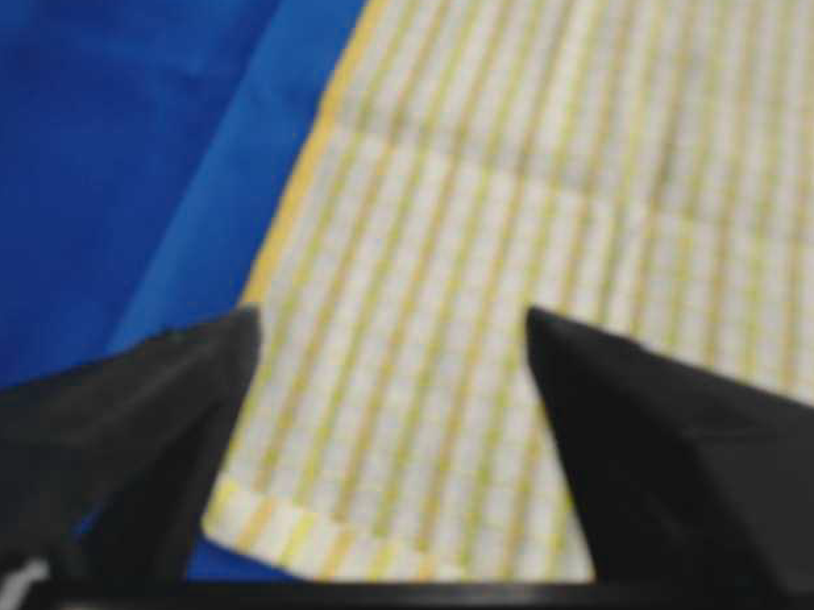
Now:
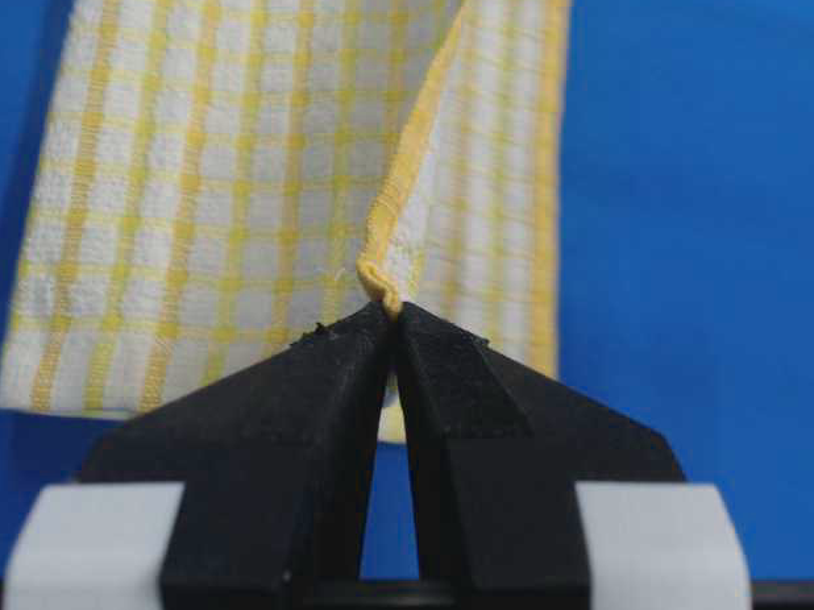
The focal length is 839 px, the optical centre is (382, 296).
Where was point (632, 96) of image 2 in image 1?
out of view
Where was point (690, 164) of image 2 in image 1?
out of view
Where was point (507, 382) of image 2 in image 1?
on the gripper
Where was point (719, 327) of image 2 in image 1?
out of view
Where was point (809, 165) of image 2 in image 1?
out of view
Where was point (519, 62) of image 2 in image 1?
out of view
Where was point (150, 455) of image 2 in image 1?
on the gripper
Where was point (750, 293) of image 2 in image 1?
out of view
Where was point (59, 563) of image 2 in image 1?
out of view
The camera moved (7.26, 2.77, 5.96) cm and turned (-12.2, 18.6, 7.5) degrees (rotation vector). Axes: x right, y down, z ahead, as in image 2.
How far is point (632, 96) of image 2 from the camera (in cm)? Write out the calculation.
Match in image 1: out of view, so can't triangulate
Estimated depth ≈ 27.5 cm
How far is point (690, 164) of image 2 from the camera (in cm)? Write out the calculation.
Match in image 1: out of view, so can't triangulate
Estimated depth ≈ 27.4 cm
